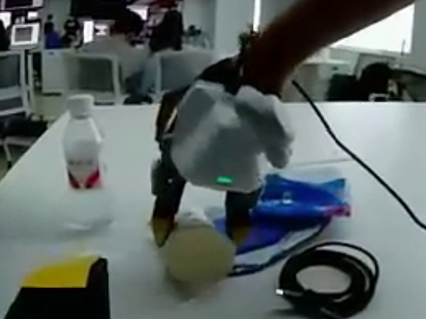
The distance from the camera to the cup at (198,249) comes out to 34cm.
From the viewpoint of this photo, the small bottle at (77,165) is 42cm away.
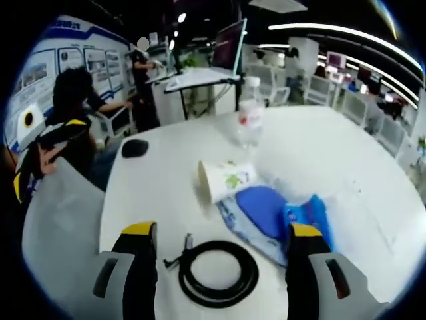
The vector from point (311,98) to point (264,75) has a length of 121cm.
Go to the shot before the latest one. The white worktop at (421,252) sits 38cm from the camera.
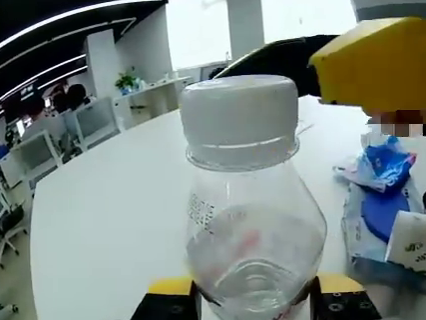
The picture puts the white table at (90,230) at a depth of 29cm.
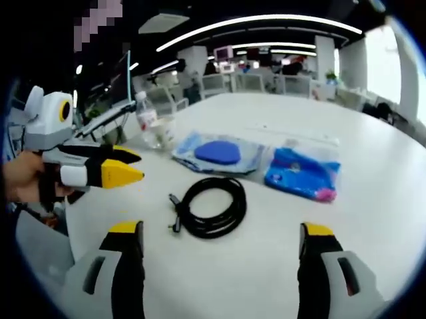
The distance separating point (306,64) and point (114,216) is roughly 599cm.
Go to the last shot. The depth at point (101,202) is 24cm.
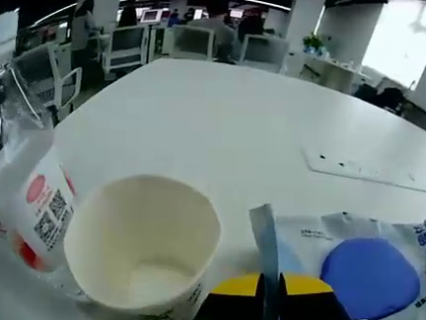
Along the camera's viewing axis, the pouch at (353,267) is 11cm out.
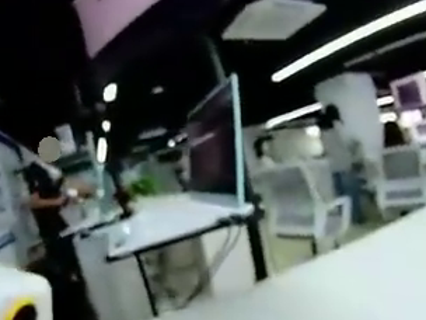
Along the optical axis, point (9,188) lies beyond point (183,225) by 319cm.
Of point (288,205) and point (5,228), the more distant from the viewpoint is point (5,228).
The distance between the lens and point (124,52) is 70cm.
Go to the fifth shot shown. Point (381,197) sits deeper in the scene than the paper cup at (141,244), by 10cm.
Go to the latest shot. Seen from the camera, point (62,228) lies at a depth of 196cm.
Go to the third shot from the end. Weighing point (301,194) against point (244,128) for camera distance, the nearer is point (301,194).
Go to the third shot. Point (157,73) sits 473cm from the camera.
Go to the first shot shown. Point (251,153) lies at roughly 24cm from the camera.
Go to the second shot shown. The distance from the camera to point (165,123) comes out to 178cm.
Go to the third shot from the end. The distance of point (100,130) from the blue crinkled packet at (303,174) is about 179cm.
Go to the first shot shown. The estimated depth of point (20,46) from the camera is 305cm.
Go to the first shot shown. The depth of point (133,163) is 70cm.
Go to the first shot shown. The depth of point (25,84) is 261cm.
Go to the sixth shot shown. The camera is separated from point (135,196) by 289cm.
